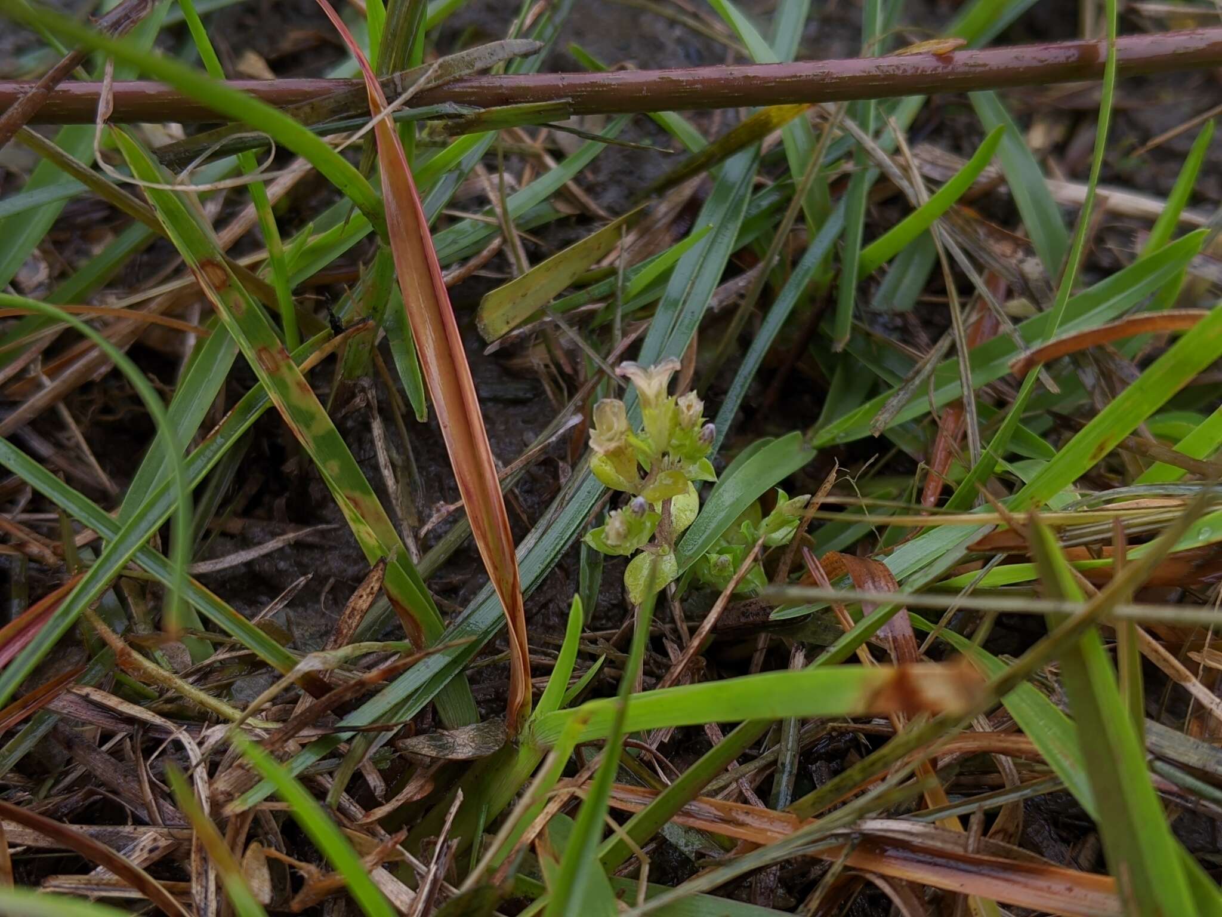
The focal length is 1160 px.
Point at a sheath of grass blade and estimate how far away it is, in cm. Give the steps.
Pixel: (296, 405)
Edges: (120, 131), (472, 713)
Apparent span = sqrt((472 - 120)^2 + (713 - 131)^2) = 680 px
True span: about 10.1 cm
Distance = focal length * true span / apparent span = 1160 * 10.1 / 680 = 17.2 cm
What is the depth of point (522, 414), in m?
0.22
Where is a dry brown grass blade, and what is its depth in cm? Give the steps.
Pixel: (957, 406)
Edges: (925, 506), (996, 276)
Apparent span = sqrt((996 - 925)^2 + (506 - 276)^2) = 241 px
True span: about 4.2 cm
Distance = focal length * true span / apparent span = 1160 * 4.2 / 241 = 20.2 cm
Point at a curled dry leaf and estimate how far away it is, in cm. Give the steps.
Pixel: (1110, 337)
Edges: (1009, 366), (1205, 310)
Apparent span = sqrt((1205 - 1009)^2 + (366 - 310)^2) = 204 px
True span: about 3.1 cm
Distance = focal length * true span / apparent span = 1160 * 3.1 / 204 = 17.6 cm
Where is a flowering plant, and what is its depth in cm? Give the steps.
Pixel: (649, 472)
Edges: (639, 602), (659, 365)
Apparent span = sqrt((659 - 639)^2 + (602 - 365)^2) = 238 px
True span: about 3.4 cm
Distance = focal length * true span / apparent span = 1160 * 3.4 / 238 = 16.6 cm
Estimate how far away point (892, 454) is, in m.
0.21
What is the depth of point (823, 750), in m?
0.18
